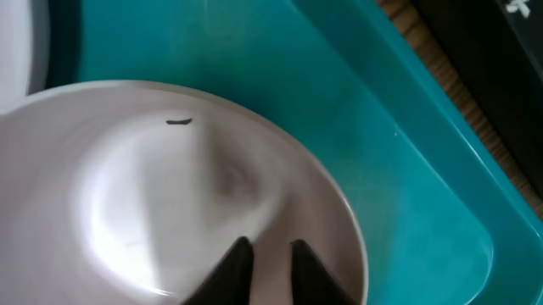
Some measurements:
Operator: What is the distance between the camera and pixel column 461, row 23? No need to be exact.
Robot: About 9 cm
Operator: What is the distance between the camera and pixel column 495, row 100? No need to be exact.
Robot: About 10 cm
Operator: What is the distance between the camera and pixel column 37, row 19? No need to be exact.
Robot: About 9 cm
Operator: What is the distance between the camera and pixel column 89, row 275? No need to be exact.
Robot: About 11 cm
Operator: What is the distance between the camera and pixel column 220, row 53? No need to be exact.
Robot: About 10 cm
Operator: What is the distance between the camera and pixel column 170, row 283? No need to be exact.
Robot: About 13 cm
